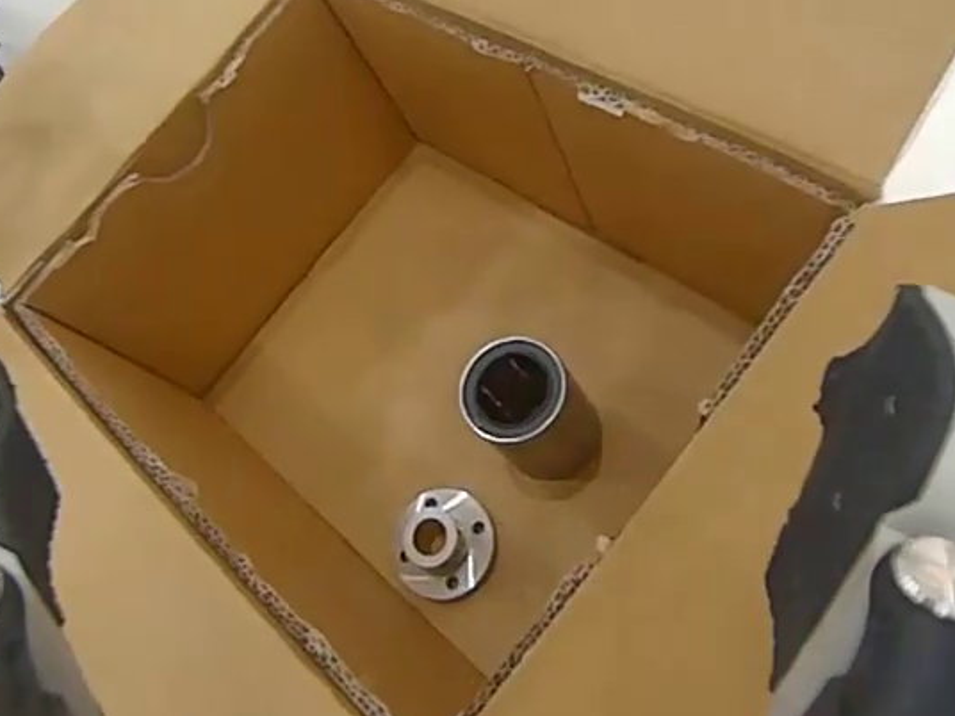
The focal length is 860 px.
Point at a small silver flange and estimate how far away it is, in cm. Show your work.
Location: (444, 547)
Endpoints: (396, 545), (494, 545)
Size in the image = 494 − 396 = 98 px
Physical size ≈ 4.9 cm
Distance from the camera = focal length × physical size ÷ size in the image = 860 × 4.9 ÷ 98 = 43.0 cm
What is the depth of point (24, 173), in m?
0.439
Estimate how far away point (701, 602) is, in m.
0.222
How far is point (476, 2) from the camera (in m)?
0.357
